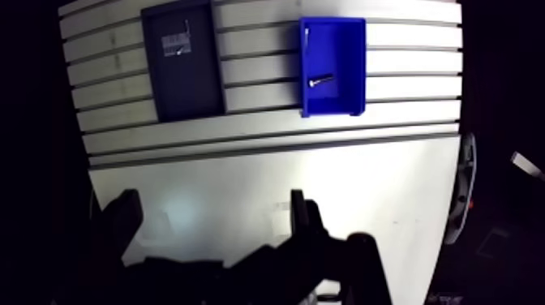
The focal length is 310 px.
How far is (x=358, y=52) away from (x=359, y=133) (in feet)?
0.55

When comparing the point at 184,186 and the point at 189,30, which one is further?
the point at 184,186

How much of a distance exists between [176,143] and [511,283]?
2.93 m

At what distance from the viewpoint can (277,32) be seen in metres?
0.50

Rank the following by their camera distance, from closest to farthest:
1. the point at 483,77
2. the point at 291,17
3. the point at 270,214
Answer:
the point at 291,17 < the point at 270,214 < the point at 483,77

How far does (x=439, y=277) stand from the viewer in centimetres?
188.1

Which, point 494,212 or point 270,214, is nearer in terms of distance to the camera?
point 270,214

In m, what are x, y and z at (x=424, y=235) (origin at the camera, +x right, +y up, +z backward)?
(0.367, -0.176, -0.655)

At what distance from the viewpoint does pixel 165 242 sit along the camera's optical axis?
65.3cm

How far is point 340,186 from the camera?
0.60 metres

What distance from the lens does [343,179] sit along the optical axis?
0.60 meters

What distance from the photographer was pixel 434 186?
605 millimetres

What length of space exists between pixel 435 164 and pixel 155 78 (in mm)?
576

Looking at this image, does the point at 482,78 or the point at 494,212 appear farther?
the point at 494,212

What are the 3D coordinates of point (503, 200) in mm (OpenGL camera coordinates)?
(1602, -272, -1673)

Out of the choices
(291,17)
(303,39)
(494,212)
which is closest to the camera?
(303,39)

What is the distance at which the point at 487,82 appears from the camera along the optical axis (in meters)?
1.37

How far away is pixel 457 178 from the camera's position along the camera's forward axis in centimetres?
62.2

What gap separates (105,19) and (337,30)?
428 mm

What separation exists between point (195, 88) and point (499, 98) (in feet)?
5.60

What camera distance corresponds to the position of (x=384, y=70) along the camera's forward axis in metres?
0.53

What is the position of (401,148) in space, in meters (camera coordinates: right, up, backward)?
(0.259, 0.025, -0.573)

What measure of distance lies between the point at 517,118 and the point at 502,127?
14.2 cm
